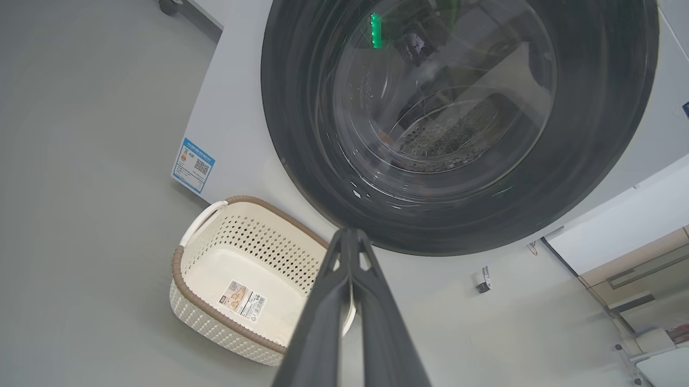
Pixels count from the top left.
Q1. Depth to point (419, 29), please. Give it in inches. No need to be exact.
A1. Around 13 inches.

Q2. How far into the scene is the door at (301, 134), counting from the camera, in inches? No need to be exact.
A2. Its depth is about 15 inches.

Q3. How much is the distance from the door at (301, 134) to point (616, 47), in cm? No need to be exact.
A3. Estimated: 38 centimetres.

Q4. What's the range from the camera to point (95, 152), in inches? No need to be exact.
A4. About 19 inches.

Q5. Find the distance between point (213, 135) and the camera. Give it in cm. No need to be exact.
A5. Roughly 45 centimetres.

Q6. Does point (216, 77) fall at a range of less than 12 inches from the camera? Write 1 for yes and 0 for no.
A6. 0

